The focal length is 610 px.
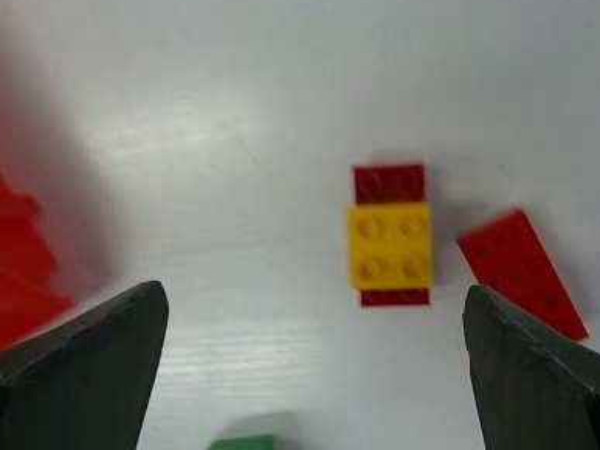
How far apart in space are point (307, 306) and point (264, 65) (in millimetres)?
116

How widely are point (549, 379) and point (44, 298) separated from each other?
0.24 m

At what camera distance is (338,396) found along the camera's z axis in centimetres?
29.6

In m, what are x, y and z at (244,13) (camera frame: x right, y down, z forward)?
(-0.026, -0.099, 0.287)

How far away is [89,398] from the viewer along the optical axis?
108 millimetres

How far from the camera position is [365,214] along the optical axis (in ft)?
0.77

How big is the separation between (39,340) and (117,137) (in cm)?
21.0

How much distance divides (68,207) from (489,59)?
216mm

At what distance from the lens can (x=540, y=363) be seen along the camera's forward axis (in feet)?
0.30

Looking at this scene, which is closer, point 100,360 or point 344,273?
point 100,360

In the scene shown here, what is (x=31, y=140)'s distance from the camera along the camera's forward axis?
0.31 m

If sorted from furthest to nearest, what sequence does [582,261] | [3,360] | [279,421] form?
[279,421]
[582,261]
[3,360]

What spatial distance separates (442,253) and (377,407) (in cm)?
8.1

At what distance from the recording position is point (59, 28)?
0.30 metres

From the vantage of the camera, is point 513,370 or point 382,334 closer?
point 513,370

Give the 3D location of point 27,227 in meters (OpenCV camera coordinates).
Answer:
(-0.134, 0.001, 0.306)

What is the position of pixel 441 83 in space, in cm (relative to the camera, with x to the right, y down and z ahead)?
(6.4, -6.5, 27.4)

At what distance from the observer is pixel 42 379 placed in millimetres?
92

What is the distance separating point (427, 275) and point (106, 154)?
17.0 centimetres

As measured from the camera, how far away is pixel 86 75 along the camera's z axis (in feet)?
1.00

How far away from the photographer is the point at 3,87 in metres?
0.31

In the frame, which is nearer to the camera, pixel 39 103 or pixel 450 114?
pixel 450 114

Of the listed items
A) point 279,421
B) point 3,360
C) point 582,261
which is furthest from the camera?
point 279,421
